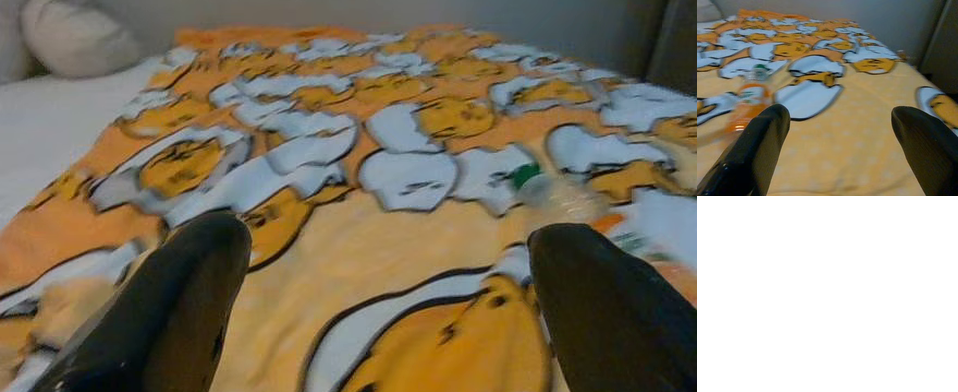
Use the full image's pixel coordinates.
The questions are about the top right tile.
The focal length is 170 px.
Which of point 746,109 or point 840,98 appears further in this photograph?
point 840,98

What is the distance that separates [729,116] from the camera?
24.2 centimetres

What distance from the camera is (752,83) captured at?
0.934ft

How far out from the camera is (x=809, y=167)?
0.188 meters

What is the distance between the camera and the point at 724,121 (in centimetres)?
23.6

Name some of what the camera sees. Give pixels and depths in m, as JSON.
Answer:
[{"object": "bottle", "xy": [746, 103], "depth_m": 0.242}]

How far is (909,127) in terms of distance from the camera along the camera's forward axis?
83mm

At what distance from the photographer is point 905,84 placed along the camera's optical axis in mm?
340

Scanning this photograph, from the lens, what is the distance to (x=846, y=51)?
0.500 metres

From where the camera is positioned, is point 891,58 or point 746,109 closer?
point 746,109

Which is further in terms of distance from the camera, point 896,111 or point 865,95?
point 865,95

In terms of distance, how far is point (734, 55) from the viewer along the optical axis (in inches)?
17.96

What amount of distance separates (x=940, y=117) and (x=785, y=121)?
257mm

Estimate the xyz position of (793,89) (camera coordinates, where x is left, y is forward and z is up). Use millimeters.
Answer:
(63, 306, 13)

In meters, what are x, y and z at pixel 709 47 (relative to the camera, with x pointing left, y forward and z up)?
(0.383, 0.529, 0.160)

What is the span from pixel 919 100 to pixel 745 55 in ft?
1.462

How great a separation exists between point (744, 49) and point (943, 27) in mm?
1218

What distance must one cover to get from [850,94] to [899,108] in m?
0.203
